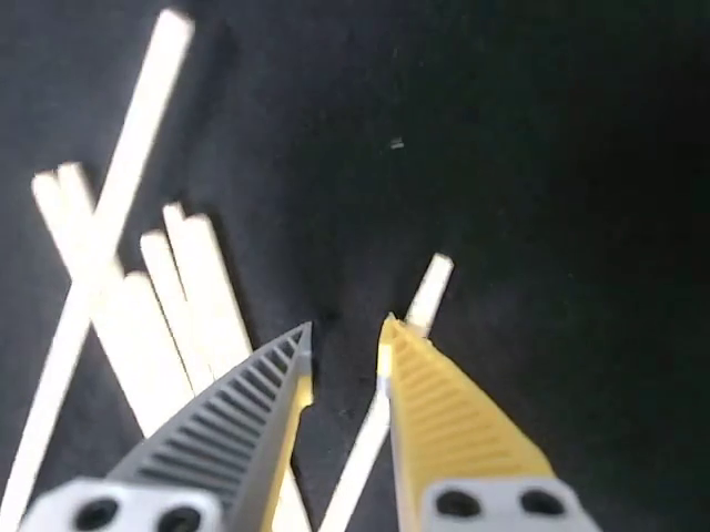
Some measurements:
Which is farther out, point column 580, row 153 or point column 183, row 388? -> point column 183, row 388
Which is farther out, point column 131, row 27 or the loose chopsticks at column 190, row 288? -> the loose chopsticks at column 190, row 288
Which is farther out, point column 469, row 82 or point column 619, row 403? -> point column 619, row 403
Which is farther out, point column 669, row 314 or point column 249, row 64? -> point column 669, row 314
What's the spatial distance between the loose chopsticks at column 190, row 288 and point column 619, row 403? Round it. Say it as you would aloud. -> twelve centimetres
